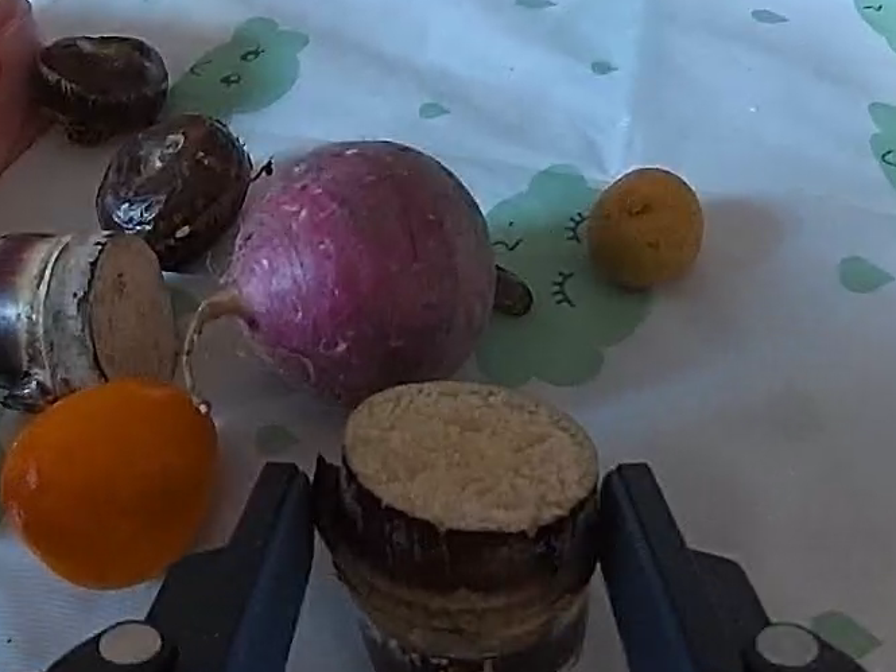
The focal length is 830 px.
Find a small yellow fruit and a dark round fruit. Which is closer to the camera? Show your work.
Small yellow fruit: at (646, 224), depth: about 17.2 cm
Dark round fruit: at (107, 84), depth: about 22.2 cm
Comparison: 17.2 < 22.2
Closer to the camera: small yellow fruit
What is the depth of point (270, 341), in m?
0.141
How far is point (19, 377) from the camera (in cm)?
14.8
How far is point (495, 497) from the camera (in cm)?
10.5
